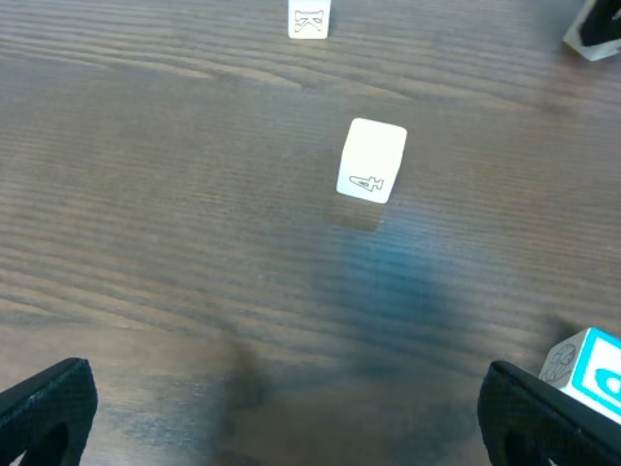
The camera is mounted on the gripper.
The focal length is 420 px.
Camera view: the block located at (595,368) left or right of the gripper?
right

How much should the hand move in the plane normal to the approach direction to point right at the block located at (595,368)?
11.9 cm to the right and 4.3 cm down

